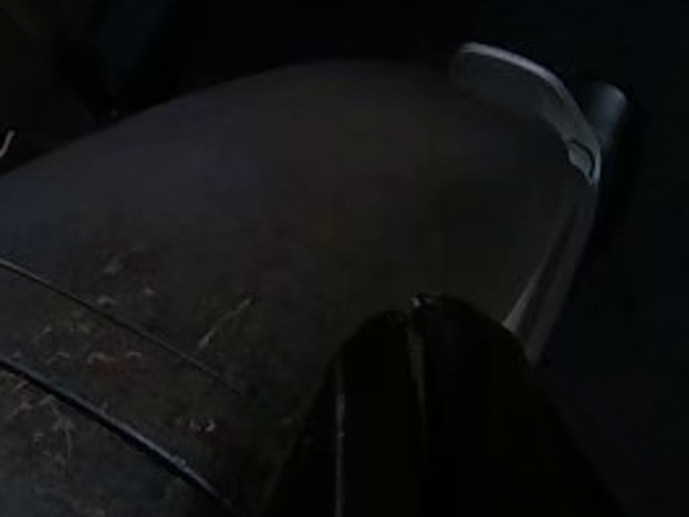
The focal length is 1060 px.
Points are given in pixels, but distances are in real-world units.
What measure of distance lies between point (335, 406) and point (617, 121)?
0.539 metres

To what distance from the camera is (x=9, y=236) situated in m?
0.123

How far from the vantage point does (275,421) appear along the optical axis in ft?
0.365

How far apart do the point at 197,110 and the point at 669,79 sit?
0.488 m

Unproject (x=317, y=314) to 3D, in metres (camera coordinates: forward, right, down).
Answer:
(0.124, -0.003, 0.006)

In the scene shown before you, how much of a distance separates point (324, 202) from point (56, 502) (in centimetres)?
5.9

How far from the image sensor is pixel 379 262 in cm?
13.9

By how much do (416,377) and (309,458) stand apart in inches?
0.46

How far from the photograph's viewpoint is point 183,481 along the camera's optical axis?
0.338 ft

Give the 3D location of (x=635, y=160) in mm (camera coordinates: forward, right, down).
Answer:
(608, 168, -58)

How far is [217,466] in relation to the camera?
0.105 m

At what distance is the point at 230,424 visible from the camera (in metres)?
0.109

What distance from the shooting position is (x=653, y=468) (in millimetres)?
633

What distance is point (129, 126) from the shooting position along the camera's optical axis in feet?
0.520

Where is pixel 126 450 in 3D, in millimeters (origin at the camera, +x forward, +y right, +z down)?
(103, -21, 18)

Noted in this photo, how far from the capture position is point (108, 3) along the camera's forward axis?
26.50 inches

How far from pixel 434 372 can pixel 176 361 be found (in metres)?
0.035
